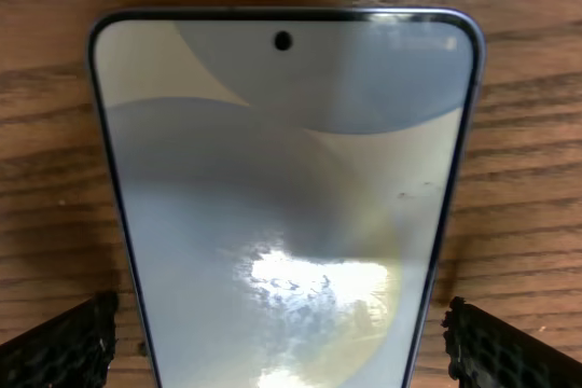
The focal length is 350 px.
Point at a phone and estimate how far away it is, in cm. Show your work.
Position in the image: (285, 113)
Opposite edges: (116, 197), (448, 197)
Span in pixels = 448 - 116 = 332 px
Physical span ~ 7.7 cm
Depth = focal length * physical span / span in pixels = 350 * 7.7 / 332 = 8.1 cm
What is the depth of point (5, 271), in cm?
9.6
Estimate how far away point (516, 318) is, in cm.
10.4
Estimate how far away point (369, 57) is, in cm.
6.8
